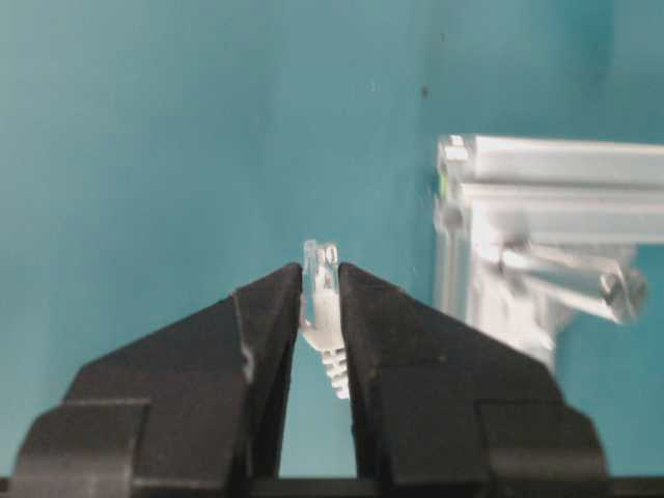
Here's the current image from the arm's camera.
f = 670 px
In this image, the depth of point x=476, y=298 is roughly 20.5 cm.
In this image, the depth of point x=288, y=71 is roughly 21.3 cm.
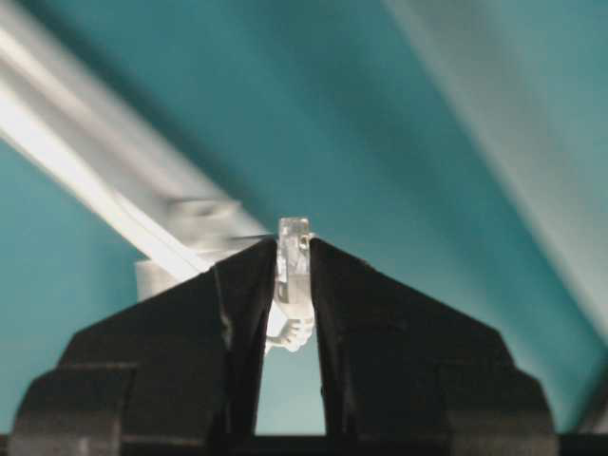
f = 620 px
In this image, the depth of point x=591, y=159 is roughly 35.9 cm.
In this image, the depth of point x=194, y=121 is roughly 27.8 cm.
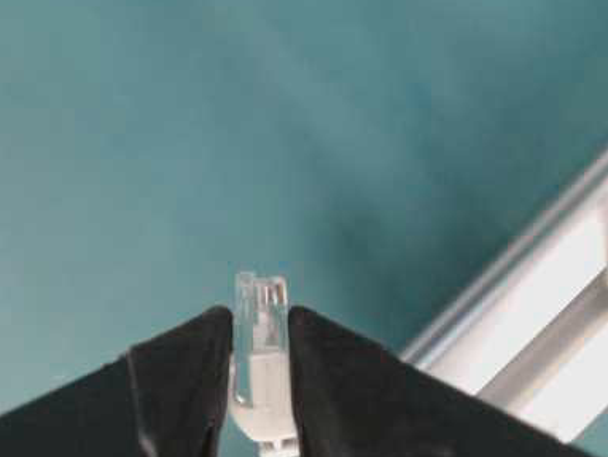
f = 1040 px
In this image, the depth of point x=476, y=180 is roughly 22.0 cm.
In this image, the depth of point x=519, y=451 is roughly 8.9 cm.
